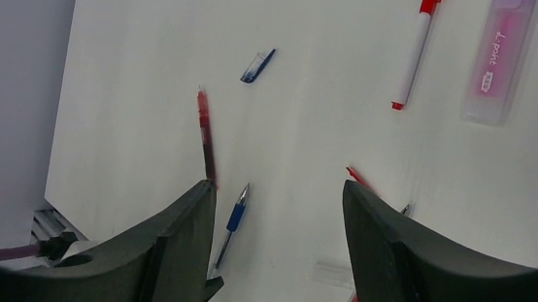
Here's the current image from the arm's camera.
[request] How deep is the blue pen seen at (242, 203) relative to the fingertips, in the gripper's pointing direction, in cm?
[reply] Around 11.8 centimetres forward.
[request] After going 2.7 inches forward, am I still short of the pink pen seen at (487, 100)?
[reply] yes
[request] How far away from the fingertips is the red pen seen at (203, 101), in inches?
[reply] Around 12.1 inches to the red pen seen at (203, 101).
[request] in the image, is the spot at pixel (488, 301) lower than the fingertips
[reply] Yes.
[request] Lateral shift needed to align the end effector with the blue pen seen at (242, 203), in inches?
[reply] Probably 1.6 inches left.
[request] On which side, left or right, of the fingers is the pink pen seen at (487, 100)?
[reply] Right, as far as I can tell.
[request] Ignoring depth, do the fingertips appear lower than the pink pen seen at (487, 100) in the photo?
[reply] Yes.
